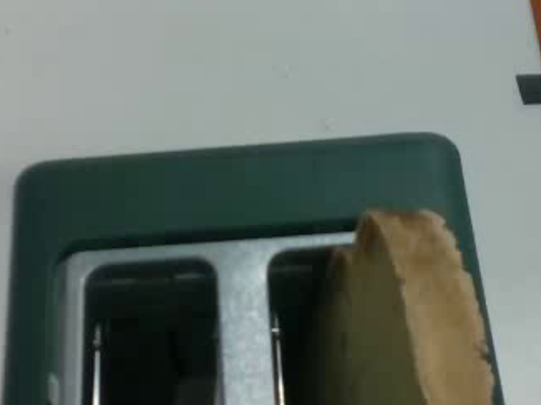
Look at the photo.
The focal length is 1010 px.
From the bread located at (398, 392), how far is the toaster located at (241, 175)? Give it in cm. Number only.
9.1
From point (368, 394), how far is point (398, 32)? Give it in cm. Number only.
30.9
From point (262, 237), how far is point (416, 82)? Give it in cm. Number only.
24.1
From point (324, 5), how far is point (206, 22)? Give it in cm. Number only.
6.1
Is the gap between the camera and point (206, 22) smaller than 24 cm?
no
